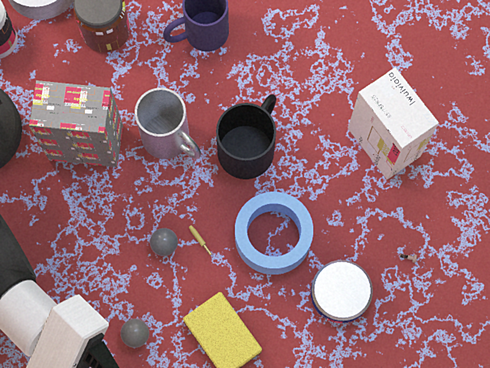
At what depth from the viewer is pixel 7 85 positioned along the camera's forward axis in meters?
1.683

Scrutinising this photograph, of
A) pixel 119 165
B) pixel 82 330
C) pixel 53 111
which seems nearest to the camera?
pixel 82 330

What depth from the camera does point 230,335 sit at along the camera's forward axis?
1.564 meters

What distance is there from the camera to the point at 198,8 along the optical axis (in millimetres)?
1693

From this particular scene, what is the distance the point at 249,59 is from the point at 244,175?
0.614 feet

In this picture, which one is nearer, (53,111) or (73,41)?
(53,111)

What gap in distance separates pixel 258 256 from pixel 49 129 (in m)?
0.334

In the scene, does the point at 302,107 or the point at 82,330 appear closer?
the point at 82,330

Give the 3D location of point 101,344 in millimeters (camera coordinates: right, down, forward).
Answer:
(-178, 199, 1409)

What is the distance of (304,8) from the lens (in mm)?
1717

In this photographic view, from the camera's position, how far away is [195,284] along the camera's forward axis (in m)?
1.609

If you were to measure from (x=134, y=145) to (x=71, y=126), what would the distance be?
0.592ft

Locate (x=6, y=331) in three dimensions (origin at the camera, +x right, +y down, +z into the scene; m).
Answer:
(-0.304, 0.188, 1.443)

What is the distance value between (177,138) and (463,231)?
1.418 feet

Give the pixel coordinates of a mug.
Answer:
(246, 139)

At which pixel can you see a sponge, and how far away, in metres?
(222, 333), 1.564 metres

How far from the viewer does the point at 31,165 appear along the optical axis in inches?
65.04

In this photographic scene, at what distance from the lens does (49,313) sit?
140.4cm

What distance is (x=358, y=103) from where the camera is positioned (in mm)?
1544
